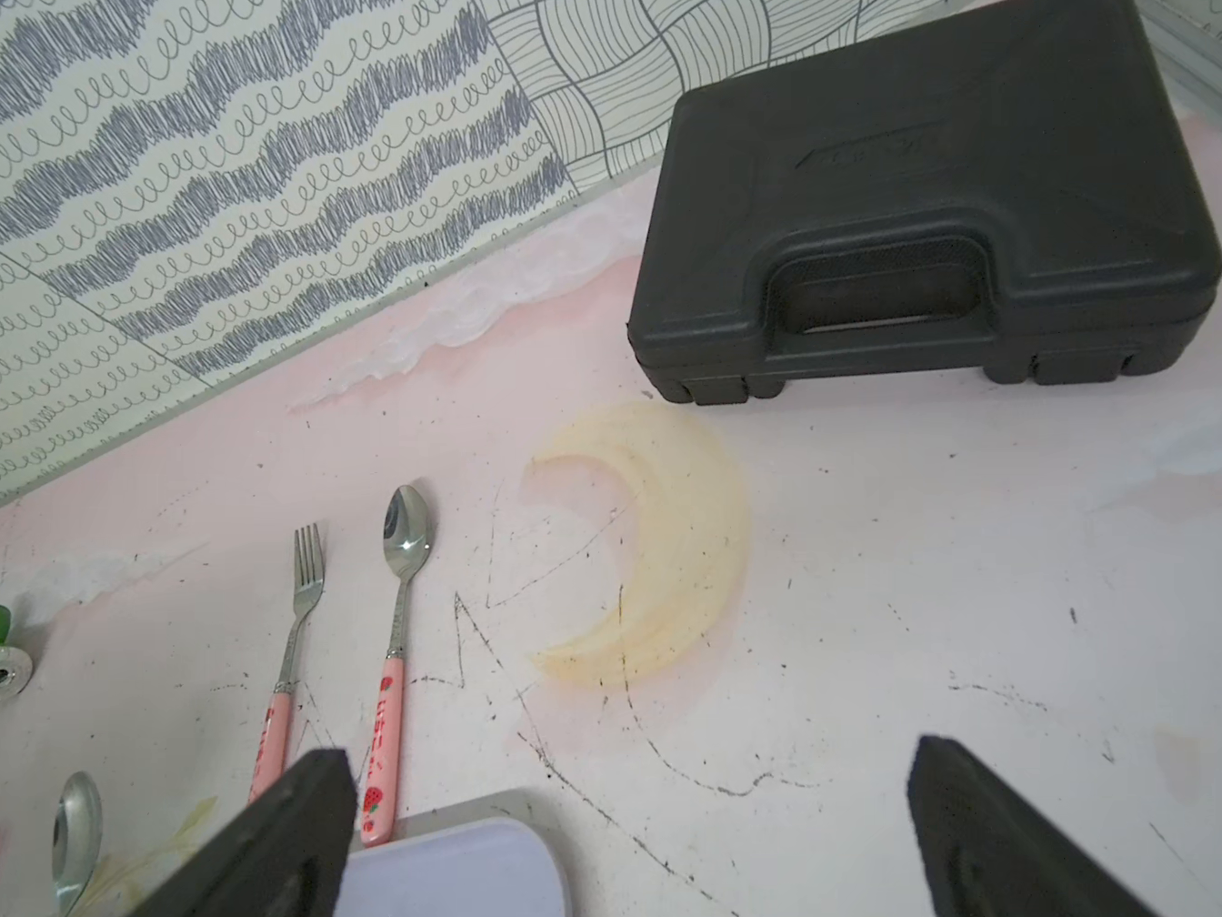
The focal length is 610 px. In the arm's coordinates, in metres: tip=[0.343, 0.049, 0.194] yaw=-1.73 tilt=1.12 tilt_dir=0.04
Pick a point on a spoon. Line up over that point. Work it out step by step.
Spoon: at (410, 517)
Going straight down, the gripper lands at: (810, 850)
Error right in the image: about -0.212 m
Error up in the image: about 0.165 m
Image right, in the arm's axes = (cos(yaw), sin(yaw)) = (cos(-1.73), sin(-1.73)) = (-0.159, -0.987)
Image up, in the arm's axes = (-sin(yaw), cos(yaw)) = (0.987, -0.159)
Move = error right * image right + error up * image up = -0.212 * (-0.159, -0.987) + 0.165 * (0.987, -0.159) = (0.197, 0.183) m
Goal = tip + move = (0.343, 0.049) + (0.197, 0.183) = (0.540, 0.232) m
Distance to move = sqrt(0.197^2 + 0.183^2) = 0.269 m
Lined up before moving (within 0.02 m)? 0.269 >= 0.02, so no
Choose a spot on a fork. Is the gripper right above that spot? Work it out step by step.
Fork: at (307, 547)
Going straight down, the gripper lands at: (810, 850)
Error right in the image: about -0.309 m
Error up in the image: about 0.168 m
Image right, in the arm's axes = (cos(yaw), sin(yaw)) = (cos(-1.73), sin(-1.73)) = (-0.159, -0.987)
Image up, in the arm's axes = (-sin(yaw), cos(yaw)) = (0.987, -0.159)
Move = error right * image right + error up * image up = -0.309 * (-0.159, -0.987) + 0.168 * (0.987, -0.159) = (0.215, 0.278) m
Goal = tip + move = (0.343, 0.049) + (0.215, 0.278) = (0.558, 0.327) m
Distance to move = sqrt(0.215^2 + 0.278^2) = 0.351 m
Lined up (within 0.02 m)? 0.351 >= 0.02, so no
